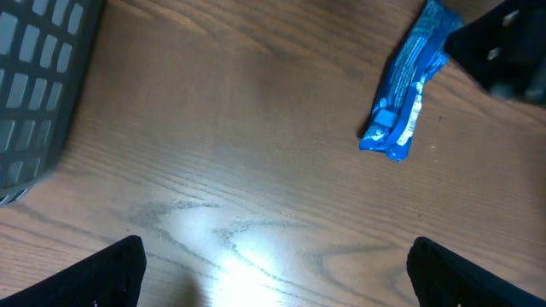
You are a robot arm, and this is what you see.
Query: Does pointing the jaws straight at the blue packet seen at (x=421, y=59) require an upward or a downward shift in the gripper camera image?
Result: Up.
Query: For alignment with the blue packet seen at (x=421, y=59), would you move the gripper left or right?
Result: Right.
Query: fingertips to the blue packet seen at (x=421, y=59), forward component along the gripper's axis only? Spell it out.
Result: Twenty-four centimetres.
